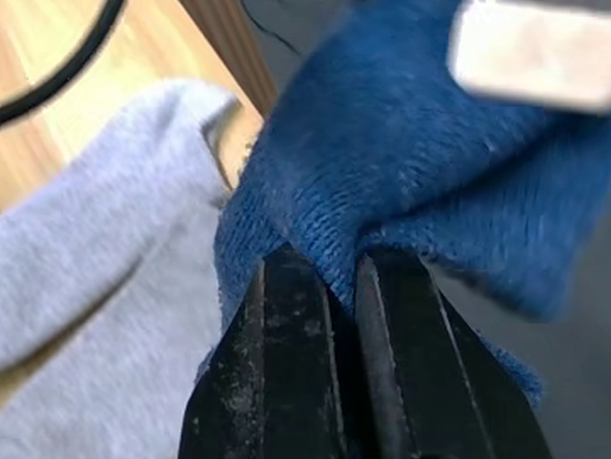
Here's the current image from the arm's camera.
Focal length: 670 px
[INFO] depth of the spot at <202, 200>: 0.32 meters
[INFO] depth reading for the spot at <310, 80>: 0.10 meters
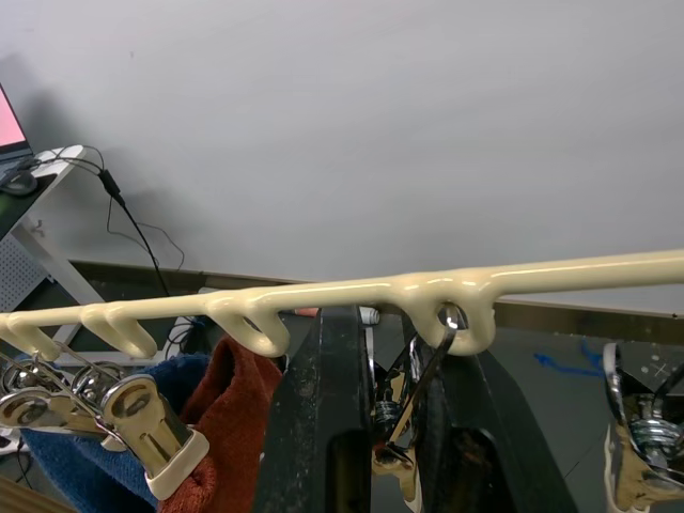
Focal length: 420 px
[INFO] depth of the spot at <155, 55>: 0.84 meters
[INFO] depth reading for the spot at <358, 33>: 0.71 meters
